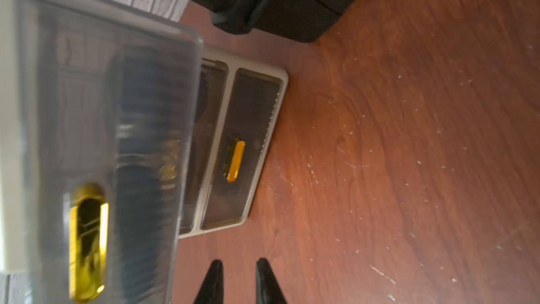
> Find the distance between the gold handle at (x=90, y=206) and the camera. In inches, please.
3.8
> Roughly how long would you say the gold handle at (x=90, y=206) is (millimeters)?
52
